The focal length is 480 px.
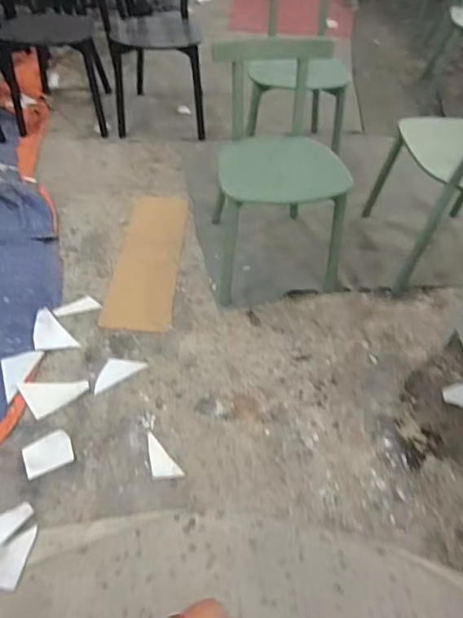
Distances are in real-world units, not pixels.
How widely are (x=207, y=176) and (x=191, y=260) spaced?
55.6 centimetres

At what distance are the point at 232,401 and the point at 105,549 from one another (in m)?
0.571

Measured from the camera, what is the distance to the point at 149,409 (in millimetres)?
1548

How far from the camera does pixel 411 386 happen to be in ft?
5.295

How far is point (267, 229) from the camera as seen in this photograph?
2049 millimetres

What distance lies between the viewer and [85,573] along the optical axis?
123.5cm

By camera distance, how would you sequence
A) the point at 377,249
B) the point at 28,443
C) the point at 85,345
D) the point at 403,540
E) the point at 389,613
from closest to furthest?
the point at 389,613 → the point at 403,540 → the point at 28,443 → the point at 85,345 → the point at 377,249

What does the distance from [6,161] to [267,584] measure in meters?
2.175

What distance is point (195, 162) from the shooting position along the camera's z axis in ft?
7.731

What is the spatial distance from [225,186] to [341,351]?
711 millimetres

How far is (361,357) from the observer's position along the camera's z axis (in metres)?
1.700

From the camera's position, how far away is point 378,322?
1.814 meters

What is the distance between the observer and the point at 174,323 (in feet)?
5.873

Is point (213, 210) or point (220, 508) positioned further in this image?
point (213, 210)

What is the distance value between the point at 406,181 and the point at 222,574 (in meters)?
1.628

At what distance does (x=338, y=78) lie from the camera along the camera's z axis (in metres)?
2.005

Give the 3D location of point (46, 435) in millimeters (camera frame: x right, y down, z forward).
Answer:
(-569, 391, 1478)

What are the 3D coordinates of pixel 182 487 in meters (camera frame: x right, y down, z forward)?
(-0.139, 0.512, 1.378)

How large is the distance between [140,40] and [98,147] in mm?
545

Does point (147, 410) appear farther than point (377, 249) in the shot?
No

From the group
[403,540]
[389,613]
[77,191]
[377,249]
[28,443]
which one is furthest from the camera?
[77,191]

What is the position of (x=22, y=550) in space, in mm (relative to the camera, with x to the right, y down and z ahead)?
(-544, 629, 1248)

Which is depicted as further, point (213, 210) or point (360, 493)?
point (213, 210)
